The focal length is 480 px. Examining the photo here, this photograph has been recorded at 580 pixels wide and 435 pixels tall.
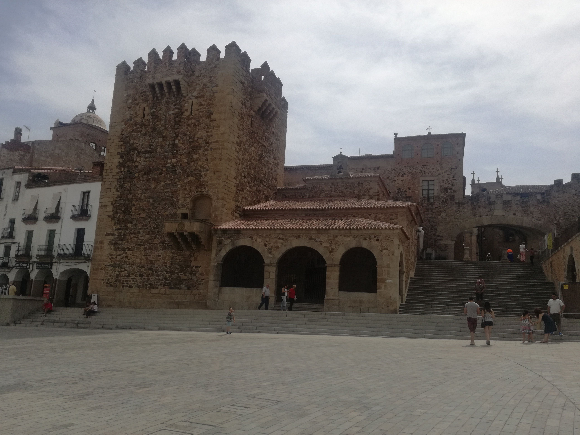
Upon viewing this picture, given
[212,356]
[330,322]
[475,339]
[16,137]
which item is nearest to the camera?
[212,356]

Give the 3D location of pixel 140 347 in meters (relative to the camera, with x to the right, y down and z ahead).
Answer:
(-3.48, 3.03, 11.08)

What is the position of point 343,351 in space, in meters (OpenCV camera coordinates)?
(1.16, 2.89, 10.25)

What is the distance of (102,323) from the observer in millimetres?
18984

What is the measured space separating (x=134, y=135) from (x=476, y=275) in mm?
18872

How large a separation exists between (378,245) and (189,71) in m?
13.6

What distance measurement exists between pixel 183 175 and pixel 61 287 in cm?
1199

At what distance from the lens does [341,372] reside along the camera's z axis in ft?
24.3

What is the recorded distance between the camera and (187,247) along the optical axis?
22.3 metres

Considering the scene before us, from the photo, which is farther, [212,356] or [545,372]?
[212,356]

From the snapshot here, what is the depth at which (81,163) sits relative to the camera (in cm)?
3869

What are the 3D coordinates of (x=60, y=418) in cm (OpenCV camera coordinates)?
(-227, 199, 470)

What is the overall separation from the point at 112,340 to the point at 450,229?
2438 cm

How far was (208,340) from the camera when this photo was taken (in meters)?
12.8

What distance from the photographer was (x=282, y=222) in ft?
71.8

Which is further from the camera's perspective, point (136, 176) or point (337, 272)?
point (136, 176)

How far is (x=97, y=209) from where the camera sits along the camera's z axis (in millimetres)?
28969

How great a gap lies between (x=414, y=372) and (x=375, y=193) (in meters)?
19.5

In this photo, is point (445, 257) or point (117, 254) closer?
point (117, 254)

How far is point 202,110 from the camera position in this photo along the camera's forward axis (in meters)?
24.0

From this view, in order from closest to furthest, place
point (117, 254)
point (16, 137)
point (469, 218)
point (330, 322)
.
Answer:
point (330, 322) → point (117, 254) → point (469, 218) → point (16, 137)

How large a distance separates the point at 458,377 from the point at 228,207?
17.2 metres

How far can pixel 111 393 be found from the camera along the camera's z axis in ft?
19.3
